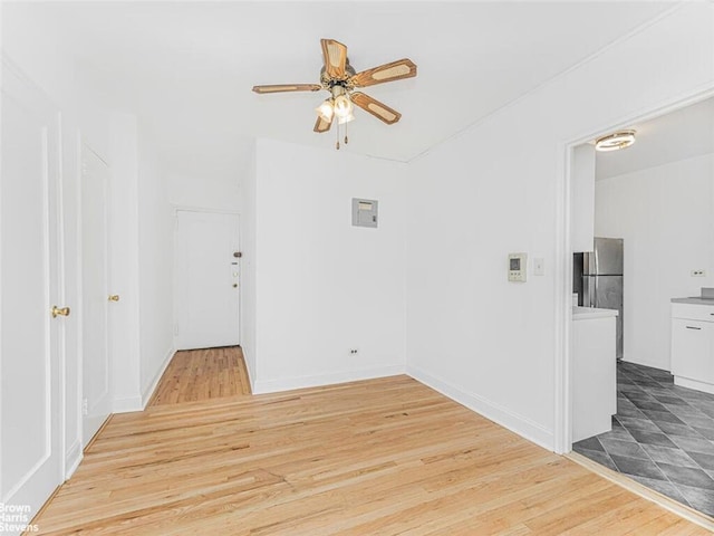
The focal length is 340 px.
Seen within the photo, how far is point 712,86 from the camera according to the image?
1.55 meters

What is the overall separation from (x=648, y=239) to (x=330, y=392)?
14.2ft

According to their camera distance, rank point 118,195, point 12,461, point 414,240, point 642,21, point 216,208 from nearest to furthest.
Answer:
point 12,461, point 642,21, point 118,195, point 414,240, point 216,208

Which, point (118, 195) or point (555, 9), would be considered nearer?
point (555, 9)

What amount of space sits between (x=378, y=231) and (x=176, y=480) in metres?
2.80

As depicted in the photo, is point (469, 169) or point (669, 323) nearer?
point (469, 169)

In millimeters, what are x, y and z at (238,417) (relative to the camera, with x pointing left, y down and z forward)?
(973, 1220, 2775)

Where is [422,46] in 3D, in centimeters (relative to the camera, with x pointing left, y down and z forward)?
(-37, -126, 193)

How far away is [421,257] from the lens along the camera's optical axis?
146 inches

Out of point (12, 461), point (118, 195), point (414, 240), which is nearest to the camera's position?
point (12, 461)

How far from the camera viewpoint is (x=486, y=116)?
2793 mm

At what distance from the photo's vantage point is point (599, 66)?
1.99 meters

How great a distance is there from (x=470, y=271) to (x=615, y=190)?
3.18m

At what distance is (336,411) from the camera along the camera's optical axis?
2900 mm

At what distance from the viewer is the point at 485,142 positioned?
2.86 meters

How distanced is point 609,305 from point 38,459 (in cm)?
557

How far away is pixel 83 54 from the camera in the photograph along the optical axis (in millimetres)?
2012

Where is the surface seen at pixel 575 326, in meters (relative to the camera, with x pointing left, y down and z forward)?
(-1.53, 0.41, 2.37)

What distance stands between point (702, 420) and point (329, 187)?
12.4 feet

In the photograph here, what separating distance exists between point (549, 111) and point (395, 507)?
261 centimetres

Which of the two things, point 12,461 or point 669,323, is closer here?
point 12,461

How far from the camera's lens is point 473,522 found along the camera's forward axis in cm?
162

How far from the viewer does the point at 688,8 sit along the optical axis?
5.24 ft
